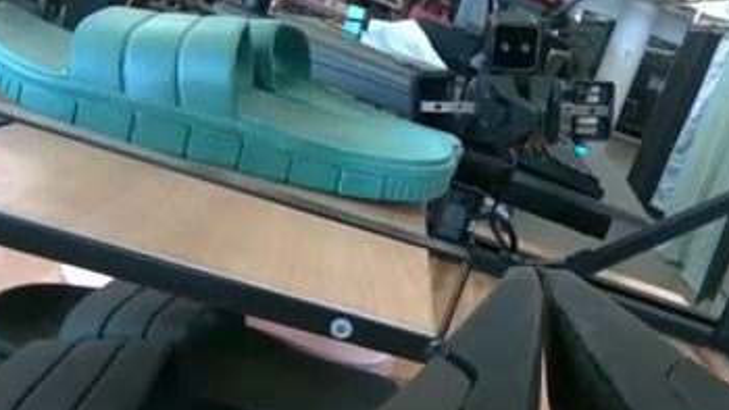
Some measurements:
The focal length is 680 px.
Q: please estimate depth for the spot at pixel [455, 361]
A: About 2.9 inches.
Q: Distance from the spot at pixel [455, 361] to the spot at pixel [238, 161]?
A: About 10.8 inches.
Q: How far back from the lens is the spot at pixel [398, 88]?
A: About 37.1 inches.
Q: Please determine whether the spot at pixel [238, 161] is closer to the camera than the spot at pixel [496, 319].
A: No.
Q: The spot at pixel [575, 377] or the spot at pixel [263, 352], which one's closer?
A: The spot at pixel [575, 377].
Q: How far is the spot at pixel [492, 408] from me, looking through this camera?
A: About 2.4 inches.
